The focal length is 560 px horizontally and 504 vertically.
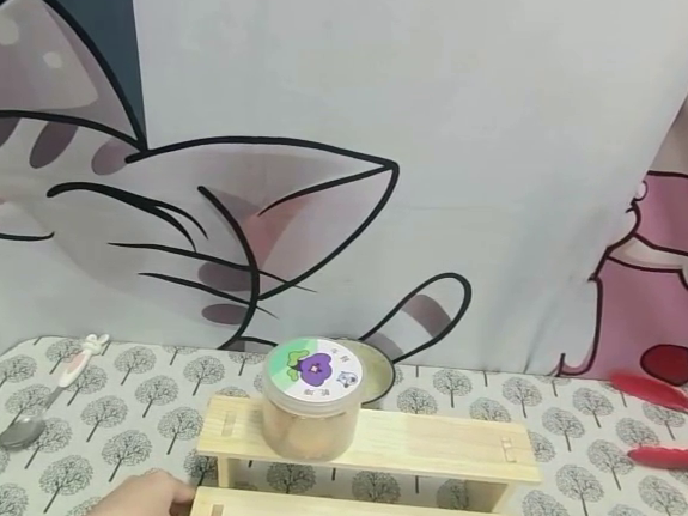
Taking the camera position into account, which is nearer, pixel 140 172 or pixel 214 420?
pixel 214 420

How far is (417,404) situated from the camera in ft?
2.228

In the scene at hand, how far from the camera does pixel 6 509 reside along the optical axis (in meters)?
0.500

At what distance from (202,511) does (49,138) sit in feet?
1.377

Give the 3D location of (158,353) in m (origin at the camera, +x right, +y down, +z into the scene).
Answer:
(-0.240, 0.137, 0.702)

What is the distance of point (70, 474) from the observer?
538mm

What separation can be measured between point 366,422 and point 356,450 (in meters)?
0.033

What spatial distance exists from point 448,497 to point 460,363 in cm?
20.9

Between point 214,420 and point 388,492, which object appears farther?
point 388,492

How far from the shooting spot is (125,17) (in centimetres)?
47.8

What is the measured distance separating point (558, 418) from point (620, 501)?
0.122 meters

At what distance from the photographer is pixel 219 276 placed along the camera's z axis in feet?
2.130

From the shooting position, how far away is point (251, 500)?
0.485 meters

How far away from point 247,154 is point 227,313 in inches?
9.23

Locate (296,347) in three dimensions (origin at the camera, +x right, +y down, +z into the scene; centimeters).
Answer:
(-4.1, 8.4, 46.5)

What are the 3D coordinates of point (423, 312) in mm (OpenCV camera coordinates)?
(97, 75, 688)

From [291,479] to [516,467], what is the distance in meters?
0.228

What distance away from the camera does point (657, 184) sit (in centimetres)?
59.7

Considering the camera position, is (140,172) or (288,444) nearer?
(288,444)

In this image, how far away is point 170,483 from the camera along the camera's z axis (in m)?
0.436

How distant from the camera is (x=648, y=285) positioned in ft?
2.249
